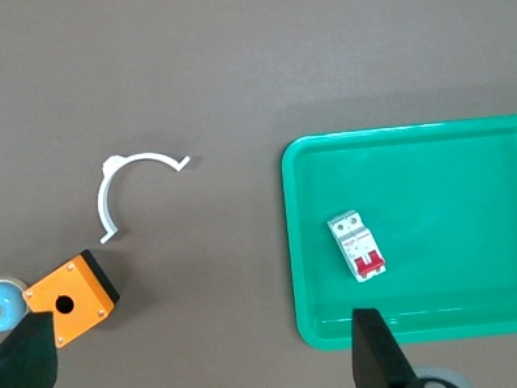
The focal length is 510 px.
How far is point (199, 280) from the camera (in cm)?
64.4
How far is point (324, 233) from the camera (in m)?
0.637
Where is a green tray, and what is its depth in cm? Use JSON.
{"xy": [458, 201], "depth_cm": 63.3}
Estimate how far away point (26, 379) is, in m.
0.130
